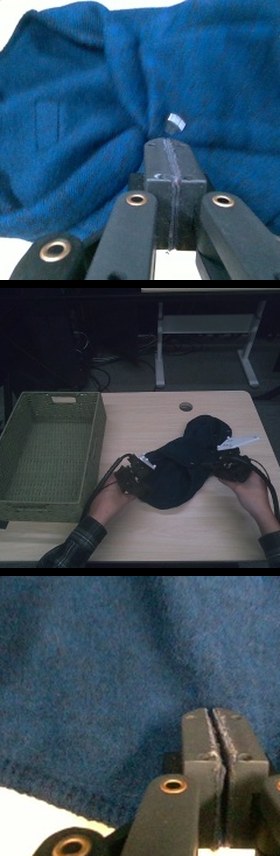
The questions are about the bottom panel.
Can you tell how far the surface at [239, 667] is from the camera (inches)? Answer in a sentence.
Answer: The distance from the camera to the surface at [239, 667] is 4.1 in.
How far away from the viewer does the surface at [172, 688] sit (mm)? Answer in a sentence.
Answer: The estimated depth of the surface at [172, 688] from the camera is 104 mm.
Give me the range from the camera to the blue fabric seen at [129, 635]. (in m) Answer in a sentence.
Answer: The distance from the camera to the blue fabric seen at [129, 635] is 0.106 m.
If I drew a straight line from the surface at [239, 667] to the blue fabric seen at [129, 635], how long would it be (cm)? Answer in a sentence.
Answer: distance from the surface at [239, 667] to the blue fabric seen at [129, 635] is roughly 3.8 cm
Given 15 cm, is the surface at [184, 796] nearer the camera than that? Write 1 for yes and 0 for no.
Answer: 1
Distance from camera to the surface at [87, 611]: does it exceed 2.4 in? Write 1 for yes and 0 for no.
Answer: 1
